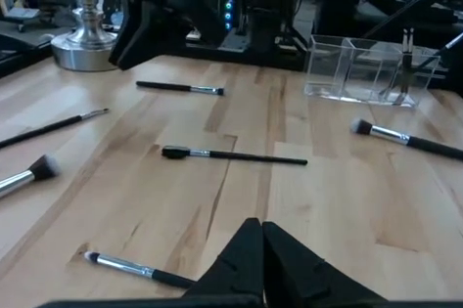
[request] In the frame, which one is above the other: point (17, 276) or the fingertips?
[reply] the fingertips
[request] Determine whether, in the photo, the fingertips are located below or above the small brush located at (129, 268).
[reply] above
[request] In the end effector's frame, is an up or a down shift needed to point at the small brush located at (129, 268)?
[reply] down
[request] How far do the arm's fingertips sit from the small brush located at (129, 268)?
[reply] 13.3 cm
